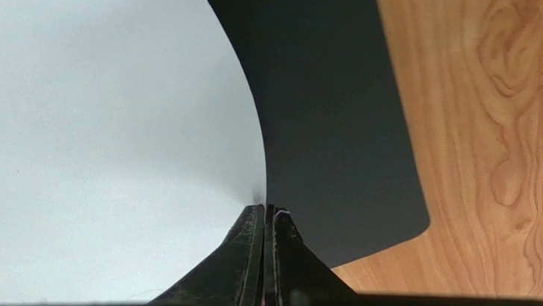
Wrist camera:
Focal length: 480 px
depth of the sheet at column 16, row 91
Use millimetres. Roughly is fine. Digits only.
112

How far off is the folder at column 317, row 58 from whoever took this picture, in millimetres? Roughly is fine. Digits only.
128

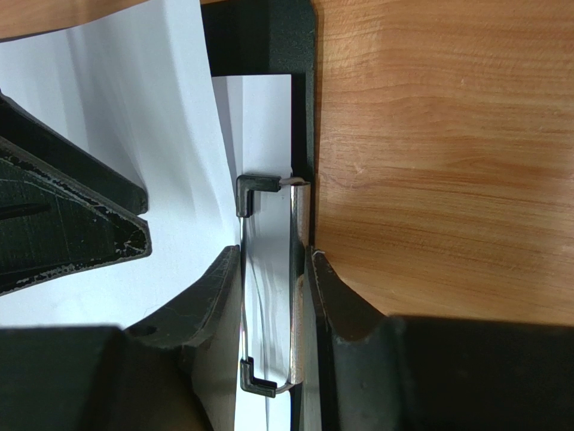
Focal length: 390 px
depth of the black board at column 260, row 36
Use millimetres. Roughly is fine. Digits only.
140

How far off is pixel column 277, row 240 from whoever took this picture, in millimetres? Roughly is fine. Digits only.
150

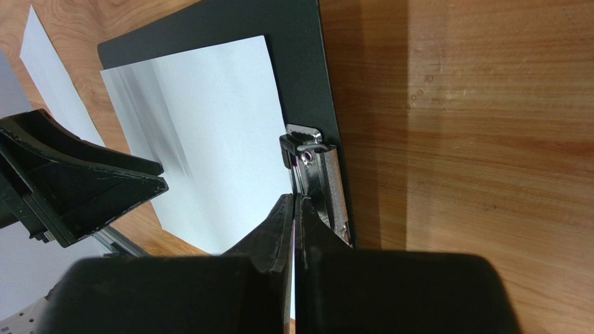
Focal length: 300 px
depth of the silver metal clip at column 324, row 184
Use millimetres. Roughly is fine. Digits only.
146

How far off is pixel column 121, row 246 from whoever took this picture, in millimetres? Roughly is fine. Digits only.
640

